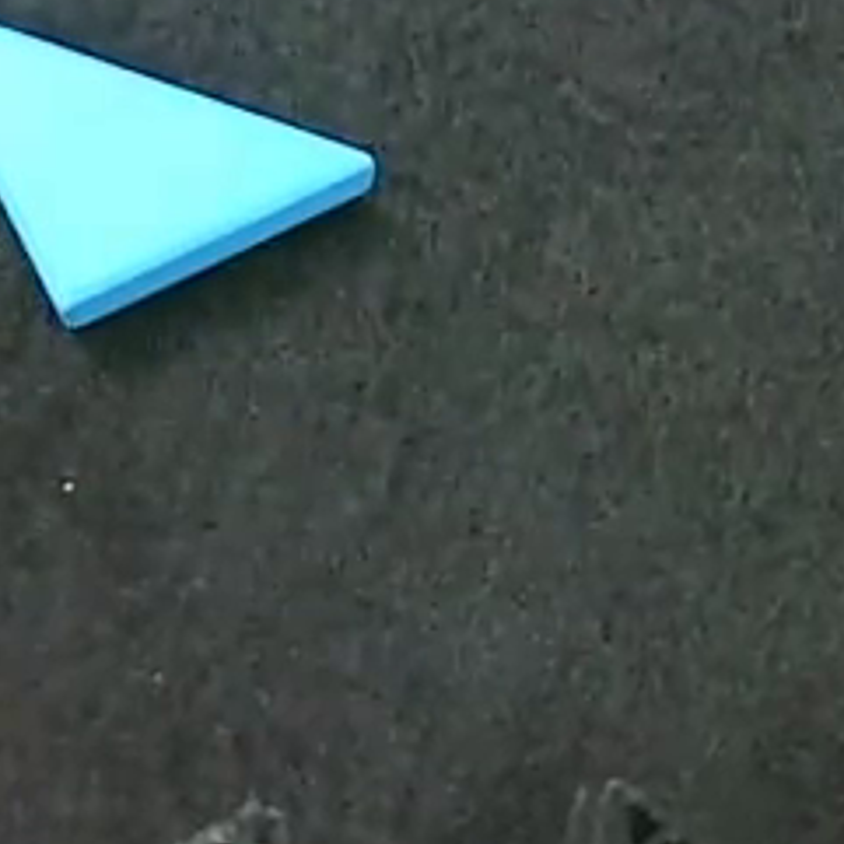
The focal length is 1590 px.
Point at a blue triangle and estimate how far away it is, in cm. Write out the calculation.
Location: (131, 173)
Endpoints: (60, 322), (146, 73)
Apparent size = sqrt((146 - 60)^2 + (322 - 73)^2) = 263 px
True size ≈ 2.6 cm
Distance from the camera = focal length * true size / apparent size = 1590 * 2.6 / 263 = 15.7 cm
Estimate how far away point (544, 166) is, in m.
0.166
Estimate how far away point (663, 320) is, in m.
0.166
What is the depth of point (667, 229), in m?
0.167
